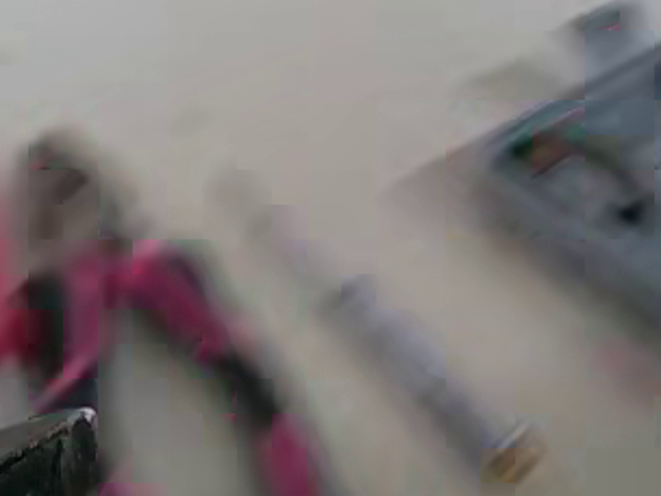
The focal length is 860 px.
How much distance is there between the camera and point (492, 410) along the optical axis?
0.25 m

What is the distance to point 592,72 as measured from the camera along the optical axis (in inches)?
15.11

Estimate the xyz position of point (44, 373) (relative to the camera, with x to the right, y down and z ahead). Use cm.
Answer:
(-7.4, 3.3, 21.8)

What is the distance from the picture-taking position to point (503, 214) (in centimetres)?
31.4

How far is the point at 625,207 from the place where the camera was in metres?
0.30

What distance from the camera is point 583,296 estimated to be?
0.30m

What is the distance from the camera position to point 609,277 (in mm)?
284

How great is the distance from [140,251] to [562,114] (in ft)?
0.59

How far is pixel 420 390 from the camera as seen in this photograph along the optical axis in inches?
9.93

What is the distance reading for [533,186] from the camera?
0.31 meters

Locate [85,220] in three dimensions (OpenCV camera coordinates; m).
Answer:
(-0.076, -0.008, 0.267)

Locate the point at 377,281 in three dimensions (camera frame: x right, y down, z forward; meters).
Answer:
(0.016, 0.012, 0.283)

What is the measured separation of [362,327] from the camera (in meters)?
0.27

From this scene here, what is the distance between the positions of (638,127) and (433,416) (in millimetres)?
168
